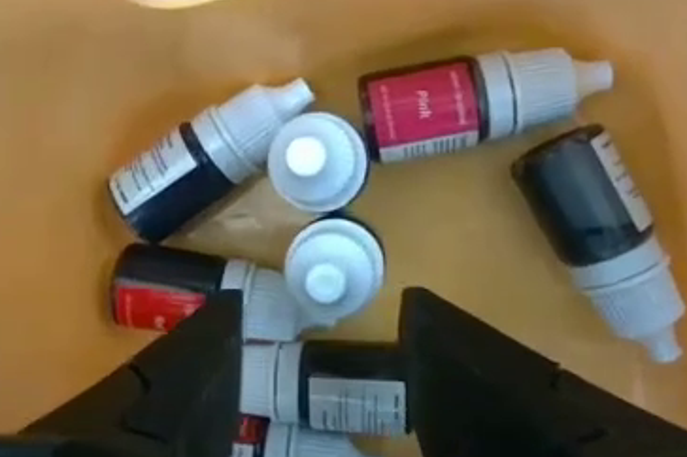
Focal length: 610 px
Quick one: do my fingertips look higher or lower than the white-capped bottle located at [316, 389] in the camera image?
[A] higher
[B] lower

A

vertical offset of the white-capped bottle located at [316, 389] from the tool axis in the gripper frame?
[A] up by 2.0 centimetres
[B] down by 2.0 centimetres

B

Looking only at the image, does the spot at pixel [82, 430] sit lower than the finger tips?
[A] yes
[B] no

A

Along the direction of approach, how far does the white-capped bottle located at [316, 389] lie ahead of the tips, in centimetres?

0.7 centimetres

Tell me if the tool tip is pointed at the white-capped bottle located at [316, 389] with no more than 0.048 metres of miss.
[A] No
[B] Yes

B

